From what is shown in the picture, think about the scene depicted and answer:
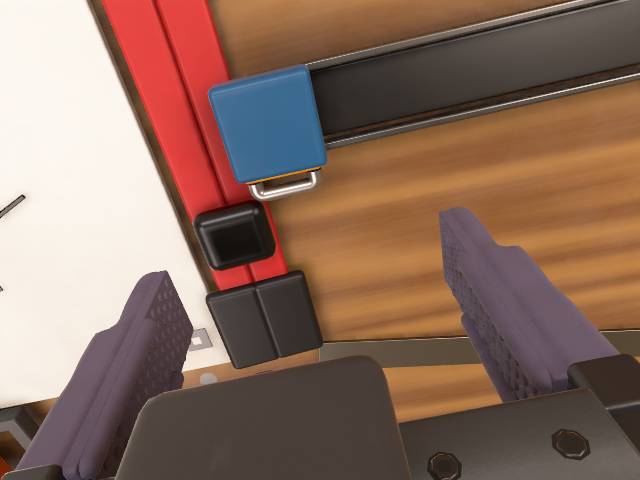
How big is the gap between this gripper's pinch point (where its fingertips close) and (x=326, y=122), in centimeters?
16.9

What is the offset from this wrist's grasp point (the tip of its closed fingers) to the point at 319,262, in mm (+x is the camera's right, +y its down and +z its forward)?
(3, 7, 209)

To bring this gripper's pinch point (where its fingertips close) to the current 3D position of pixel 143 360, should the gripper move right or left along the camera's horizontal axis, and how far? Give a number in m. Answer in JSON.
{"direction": "left", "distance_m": 0.044}

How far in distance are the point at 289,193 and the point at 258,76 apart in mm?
75

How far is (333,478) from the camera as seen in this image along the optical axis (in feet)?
0.136

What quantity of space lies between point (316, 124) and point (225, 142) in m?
0.056

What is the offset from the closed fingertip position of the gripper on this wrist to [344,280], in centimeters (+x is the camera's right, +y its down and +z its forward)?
(2.5, 2.3, 22.0)

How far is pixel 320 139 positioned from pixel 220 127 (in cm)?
6.0

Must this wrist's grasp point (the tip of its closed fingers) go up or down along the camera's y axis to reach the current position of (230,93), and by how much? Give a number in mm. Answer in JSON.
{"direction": "up", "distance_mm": 95}

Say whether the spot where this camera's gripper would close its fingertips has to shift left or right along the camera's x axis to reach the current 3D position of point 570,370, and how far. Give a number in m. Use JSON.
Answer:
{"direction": "right", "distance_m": 0.051}

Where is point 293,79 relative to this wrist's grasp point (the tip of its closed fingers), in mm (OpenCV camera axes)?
(-11, -103, 91)

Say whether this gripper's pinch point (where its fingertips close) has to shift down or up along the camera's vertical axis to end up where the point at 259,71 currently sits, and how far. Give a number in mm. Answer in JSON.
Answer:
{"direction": "up", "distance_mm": 118}

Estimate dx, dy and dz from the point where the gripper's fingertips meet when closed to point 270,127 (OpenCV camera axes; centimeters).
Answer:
(-2.5, -7.9, 10.3)

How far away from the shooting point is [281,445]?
0.150 feet

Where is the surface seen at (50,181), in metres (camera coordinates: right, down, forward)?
(-0.191, -0.041, 0.312)

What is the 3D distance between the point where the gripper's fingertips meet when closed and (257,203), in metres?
0.171

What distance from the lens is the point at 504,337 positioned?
0.098m

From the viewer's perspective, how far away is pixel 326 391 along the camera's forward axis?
0.166 ft

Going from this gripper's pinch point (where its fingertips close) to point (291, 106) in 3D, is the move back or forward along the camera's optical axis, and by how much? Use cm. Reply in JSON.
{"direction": "forward", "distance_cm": 9.8}

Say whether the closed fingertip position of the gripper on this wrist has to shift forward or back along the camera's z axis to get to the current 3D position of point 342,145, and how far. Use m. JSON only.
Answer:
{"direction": "forward", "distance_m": 0.139}
